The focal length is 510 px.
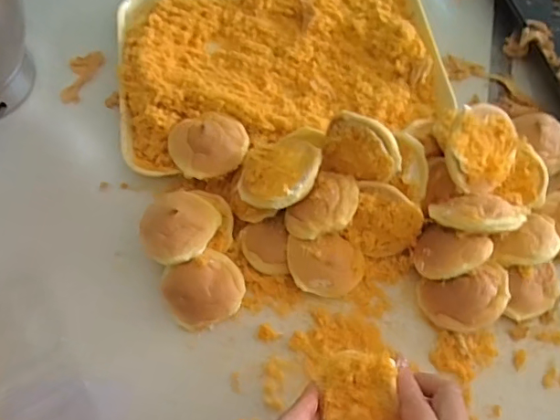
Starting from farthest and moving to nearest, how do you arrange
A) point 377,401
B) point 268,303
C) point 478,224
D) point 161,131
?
point 161,131, point 268,303, point 478,224, point 377,401

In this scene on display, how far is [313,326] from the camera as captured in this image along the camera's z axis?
49.3 cm

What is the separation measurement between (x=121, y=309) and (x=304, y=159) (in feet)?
0.78

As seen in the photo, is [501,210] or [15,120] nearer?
[501,210]

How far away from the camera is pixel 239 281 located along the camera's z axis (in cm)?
50.2

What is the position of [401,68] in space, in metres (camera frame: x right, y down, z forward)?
(0.145, -0.167, 0.621)

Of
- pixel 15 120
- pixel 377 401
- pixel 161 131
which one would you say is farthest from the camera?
pixel 15 120

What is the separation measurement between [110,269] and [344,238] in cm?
25.0

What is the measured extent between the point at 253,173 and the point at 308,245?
8.9 cm

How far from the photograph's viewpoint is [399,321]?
1.627 feet

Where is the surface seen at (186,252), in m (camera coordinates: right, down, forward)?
(-0.089, 0.041, 0.492)

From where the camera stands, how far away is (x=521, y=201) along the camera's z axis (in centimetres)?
51.5

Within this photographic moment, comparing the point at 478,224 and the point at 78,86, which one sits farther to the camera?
the point at 78,86

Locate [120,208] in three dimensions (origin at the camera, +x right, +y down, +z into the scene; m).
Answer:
(-0.179, -0.001, 0.582)

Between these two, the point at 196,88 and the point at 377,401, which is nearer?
the point at 377,401

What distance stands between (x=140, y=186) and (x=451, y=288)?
357mm

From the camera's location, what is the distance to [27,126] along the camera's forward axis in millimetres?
640

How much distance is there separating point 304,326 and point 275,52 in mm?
351

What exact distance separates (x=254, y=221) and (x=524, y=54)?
0.40 meters

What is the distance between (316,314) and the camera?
499 mm

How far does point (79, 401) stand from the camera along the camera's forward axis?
1.524 ft

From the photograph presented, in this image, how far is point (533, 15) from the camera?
683mm

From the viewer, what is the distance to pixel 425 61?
61.4 centimetres
